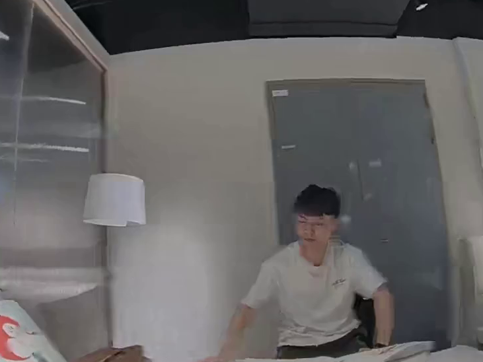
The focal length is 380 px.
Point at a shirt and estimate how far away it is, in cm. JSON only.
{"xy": [315, 296], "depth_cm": 157.8}
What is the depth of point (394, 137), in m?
2.800
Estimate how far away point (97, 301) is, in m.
2.646
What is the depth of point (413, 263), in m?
2.714
